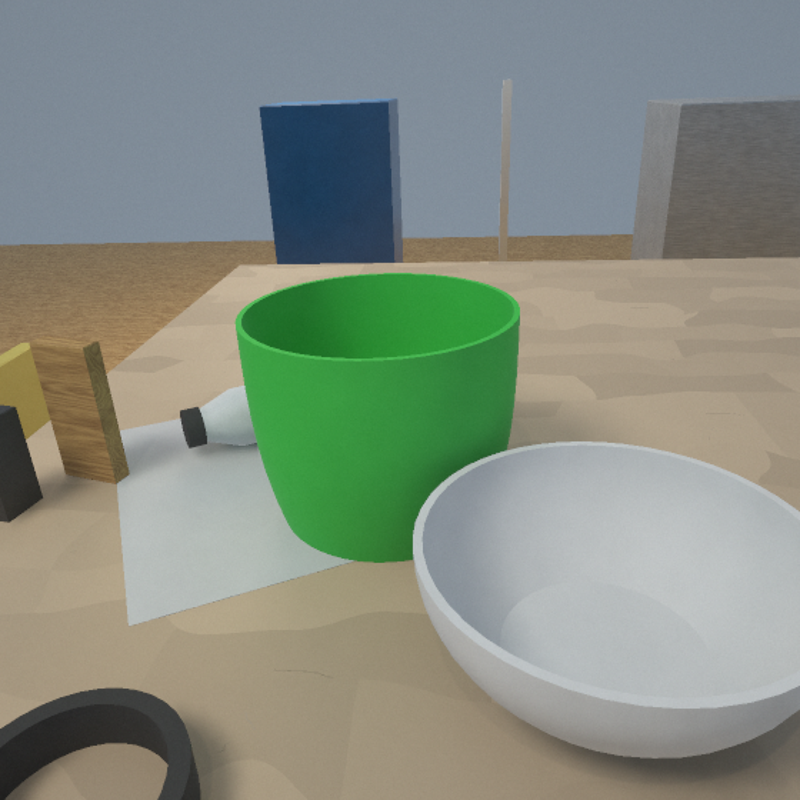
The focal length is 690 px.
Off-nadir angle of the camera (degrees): 65°
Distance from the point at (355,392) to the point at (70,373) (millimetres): 237 mm
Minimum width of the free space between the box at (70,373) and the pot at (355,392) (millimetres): 113 mm
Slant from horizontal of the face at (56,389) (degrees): 90°
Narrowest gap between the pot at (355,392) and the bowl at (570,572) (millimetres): 8 mm
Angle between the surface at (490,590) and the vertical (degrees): 44°
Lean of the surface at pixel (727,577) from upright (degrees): 36°
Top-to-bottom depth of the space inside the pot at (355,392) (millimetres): 127 mm
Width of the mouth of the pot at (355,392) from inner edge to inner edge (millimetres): 163 mm
